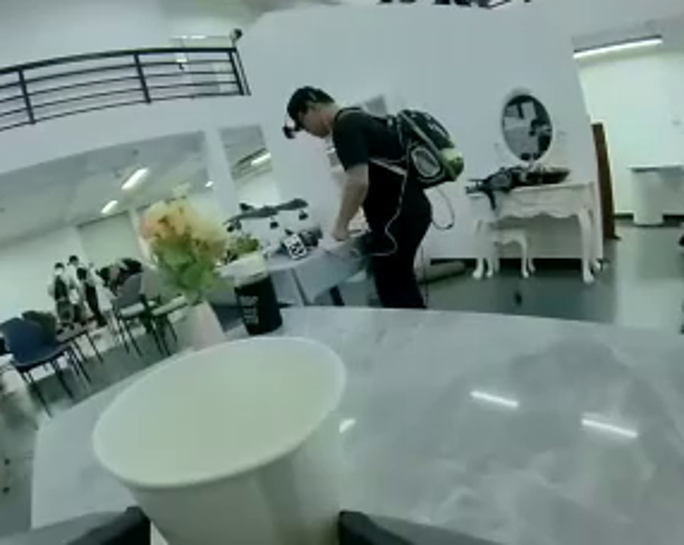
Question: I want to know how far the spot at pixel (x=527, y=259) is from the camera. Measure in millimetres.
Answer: About 2826 millimetres.

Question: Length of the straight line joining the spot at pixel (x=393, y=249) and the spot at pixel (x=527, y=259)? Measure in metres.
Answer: About 1.692 metres, straight-line.

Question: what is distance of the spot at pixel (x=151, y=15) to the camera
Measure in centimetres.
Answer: 361.3 centimetres or so.

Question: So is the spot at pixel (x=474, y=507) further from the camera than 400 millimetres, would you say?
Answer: Nope

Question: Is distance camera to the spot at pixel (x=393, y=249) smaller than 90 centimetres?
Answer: Nope

